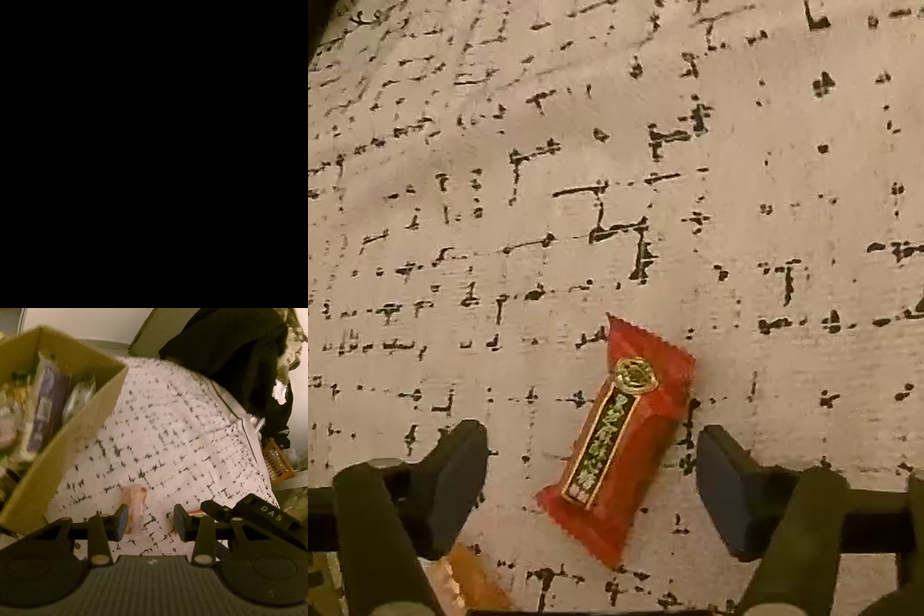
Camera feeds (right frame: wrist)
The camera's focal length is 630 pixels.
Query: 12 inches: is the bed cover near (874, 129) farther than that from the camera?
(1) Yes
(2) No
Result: 2
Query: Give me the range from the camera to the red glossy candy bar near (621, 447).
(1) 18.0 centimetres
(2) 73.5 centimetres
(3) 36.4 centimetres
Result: 1
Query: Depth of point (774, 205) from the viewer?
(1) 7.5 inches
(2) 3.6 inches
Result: 1
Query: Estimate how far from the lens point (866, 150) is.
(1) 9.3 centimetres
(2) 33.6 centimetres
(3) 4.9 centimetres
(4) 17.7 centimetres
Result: 4
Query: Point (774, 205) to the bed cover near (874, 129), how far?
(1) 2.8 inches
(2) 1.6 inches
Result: 2
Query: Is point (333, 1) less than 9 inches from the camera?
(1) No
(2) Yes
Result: 1
